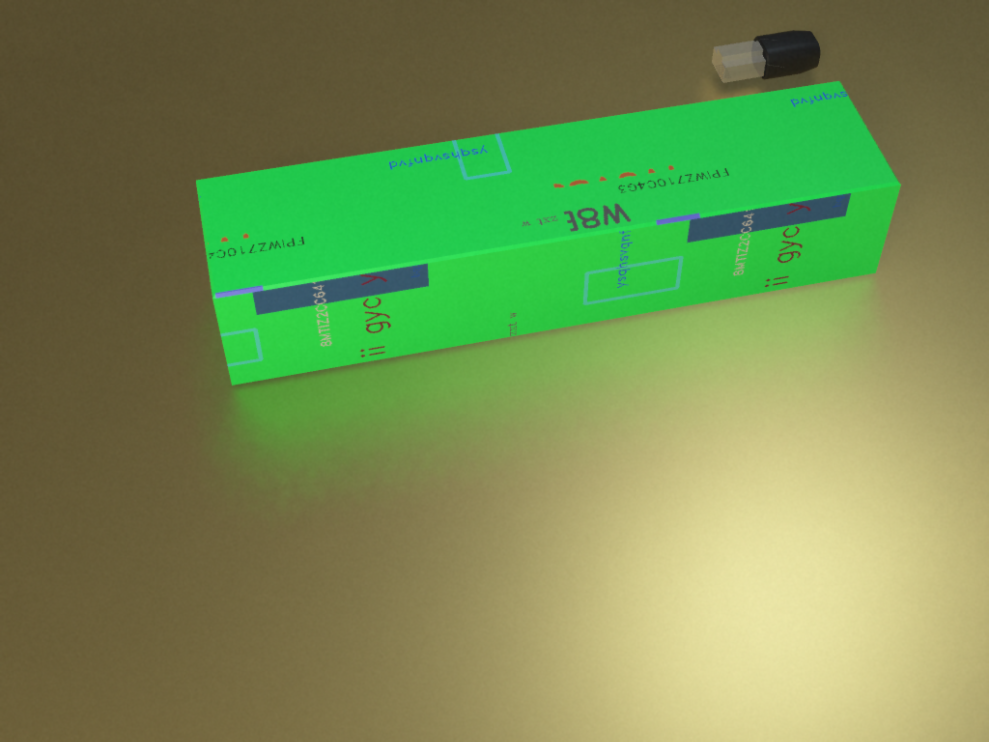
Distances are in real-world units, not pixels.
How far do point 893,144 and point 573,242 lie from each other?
14.2 cm

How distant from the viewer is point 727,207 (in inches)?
16.41

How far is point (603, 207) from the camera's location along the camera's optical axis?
1.368 ft

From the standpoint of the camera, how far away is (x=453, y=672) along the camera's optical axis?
1.202 feet

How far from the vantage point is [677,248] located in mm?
423

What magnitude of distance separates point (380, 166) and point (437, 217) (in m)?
0.027

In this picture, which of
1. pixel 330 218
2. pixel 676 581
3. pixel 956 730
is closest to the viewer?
pixel 956 730

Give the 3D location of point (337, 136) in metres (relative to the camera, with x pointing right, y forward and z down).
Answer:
(-0.053, 0.494, -0.078)

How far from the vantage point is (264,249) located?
16.01 inches

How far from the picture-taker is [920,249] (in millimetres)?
459

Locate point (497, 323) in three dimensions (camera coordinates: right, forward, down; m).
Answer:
(0.001, 0.430, -0.014)

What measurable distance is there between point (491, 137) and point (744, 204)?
7.7 cm

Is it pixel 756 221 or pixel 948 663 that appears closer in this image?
pixel 948 663

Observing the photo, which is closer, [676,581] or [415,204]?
[676,581]

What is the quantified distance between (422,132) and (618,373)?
0.121m

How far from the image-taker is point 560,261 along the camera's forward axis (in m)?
0.416

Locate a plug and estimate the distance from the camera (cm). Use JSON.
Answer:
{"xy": [768, 56], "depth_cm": 50.3}

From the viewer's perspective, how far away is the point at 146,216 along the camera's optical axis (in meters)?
0.470
